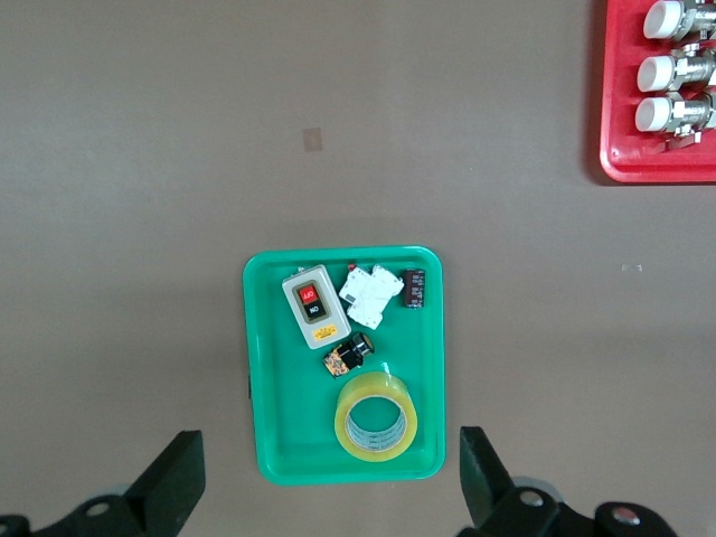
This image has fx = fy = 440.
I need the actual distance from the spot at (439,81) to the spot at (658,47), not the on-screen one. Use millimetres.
288 millimetres
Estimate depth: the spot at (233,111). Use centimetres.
56.3 centimetres
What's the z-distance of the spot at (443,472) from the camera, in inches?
25.3 inches
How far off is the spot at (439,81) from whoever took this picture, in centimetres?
56.2 centimetres
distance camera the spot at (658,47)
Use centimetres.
55.9 centimetres
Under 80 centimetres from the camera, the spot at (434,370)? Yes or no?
yes
